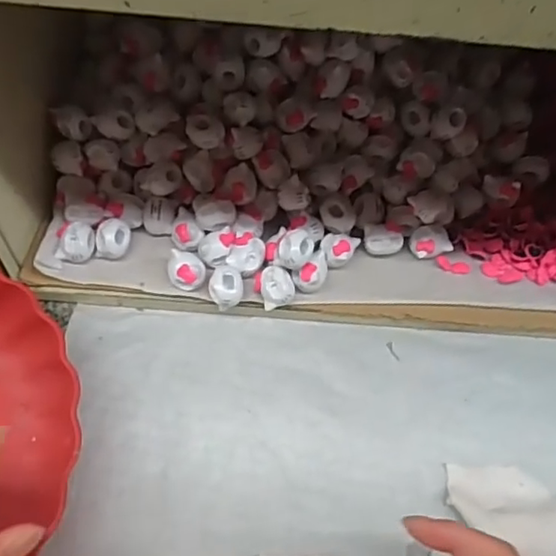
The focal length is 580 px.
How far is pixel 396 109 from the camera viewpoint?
1.368 feet

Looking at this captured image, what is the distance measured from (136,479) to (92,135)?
22.1 centimetres

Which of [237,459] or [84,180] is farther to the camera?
[84,180]

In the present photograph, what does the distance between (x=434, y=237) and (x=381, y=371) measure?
9.6 centimetres

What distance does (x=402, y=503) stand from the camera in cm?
32.0

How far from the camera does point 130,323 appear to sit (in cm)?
36.8

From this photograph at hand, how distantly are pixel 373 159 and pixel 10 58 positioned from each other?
232 mm

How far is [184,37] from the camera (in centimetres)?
39.8

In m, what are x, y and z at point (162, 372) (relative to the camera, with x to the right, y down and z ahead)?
(-0.070, 0.057, 0.351)

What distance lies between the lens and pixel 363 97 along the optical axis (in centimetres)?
39.1

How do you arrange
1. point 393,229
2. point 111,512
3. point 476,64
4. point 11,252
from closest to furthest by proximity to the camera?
point 111,512, point 11,252, point 393,229, point 476,64

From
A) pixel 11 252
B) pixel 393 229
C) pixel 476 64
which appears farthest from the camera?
pixel 476 64

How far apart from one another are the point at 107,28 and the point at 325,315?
0.269m

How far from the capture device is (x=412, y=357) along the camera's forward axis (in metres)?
0.366

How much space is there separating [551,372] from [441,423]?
8.7 cm

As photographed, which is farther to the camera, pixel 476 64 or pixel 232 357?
pixel 476 64

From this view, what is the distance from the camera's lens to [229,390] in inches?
13.66

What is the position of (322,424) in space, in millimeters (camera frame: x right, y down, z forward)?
(26, 87, 342)

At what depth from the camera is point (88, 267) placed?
0.371 metres

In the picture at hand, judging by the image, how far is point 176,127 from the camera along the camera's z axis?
38.8 cm

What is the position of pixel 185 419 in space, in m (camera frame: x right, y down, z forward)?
(-0.054, 0.082, 0.337)

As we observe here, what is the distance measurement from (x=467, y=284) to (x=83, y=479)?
268 millimetres

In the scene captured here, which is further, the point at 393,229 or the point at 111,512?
the point at 393,229
